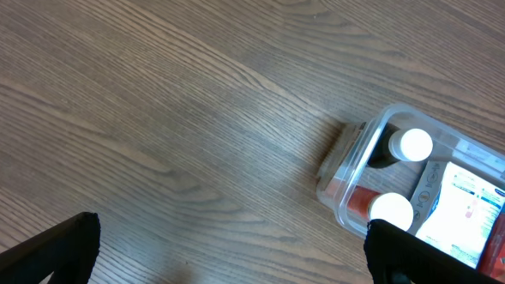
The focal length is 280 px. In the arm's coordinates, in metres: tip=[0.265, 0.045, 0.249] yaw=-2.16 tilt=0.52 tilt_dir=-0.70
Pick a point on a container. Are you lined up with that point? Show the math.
Container: pixel (345, 172)
Where the gripper would land: (217, 168)
Offset right in the image ≈ 0.124 m
Offset up in the image ≈ 0.003 m
Image right, in the arm's axes = (cos(yaw), sin(yaw)) = (cos(-2.16), sin(-2.16)) = (-0.556, -0.831)
Image up, in the arm's axes = (-sin(yaw), cos(yaw)) = (0.831, -0.556)
Move = offset right * image right + offset up * image up = 0.124 * (-0.556, -0.831) + 0.003 * (0.831, -0.556) = (-0.066, -0.105) m
Target = tip + move = (0.265, 0.045) + (-0.066, -0.105) = (0.199, -0.060) m
Length of the move = sqrt((-0.066)^2 + (-0.105)^2) = 0.124 m
Lined up (within 0.02 m)? 0.124 >= 0.02, so no
